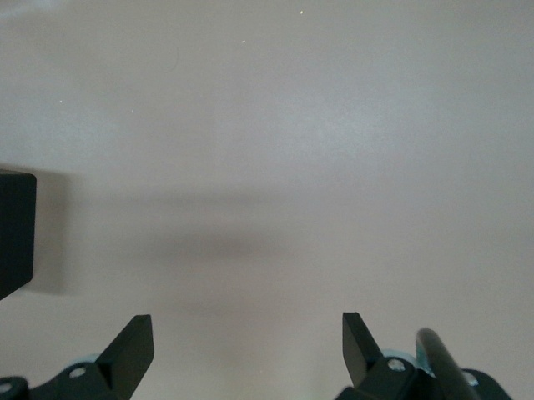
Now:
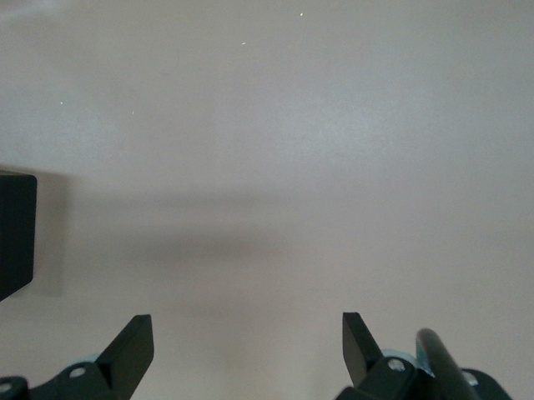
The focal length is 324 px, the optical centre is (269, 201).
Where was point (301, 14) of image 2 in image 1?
[301, 12]
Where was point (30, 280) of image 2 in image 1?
[30, 279]
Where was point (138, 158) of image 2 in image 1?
[138, 157]
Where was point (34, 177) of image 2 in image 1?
[34, 176]
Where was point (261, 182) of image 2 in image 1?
[261, 181]
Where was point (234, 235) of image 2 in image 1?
[233, 234]
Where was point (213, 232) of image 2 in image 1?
[213, 231]
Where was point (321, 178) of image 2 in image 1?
[321, 177]
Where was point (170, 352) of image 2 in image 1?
[170, 351]
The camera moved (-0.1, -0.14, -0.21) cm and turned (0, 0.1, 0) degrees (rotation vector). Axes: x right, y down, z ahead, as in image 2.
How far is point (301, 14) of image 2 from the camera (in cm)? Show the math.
Same point in image 1: (301, 12)
Lens distortion: small
With the camera's turn undone = (301, 12) rotated by (0, -0.1, 0) degrees = (300, 12)
Parallax in y = 12 − 14 = -2 px, too small to triangulate
Estimated depth ≈ 57.1 cm
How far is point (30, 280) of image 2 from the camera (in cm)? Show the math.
Same point in image 1: (30, 279)
Lens distortion: small
With the camera's turn undone = (30, 279) rotated by (0, -0.1, 0) degrees = (29, 279)
Parallax in x = 29 − 30 = -1 px, too small to triangulate
Estimated depth ≈ 65.7 cm
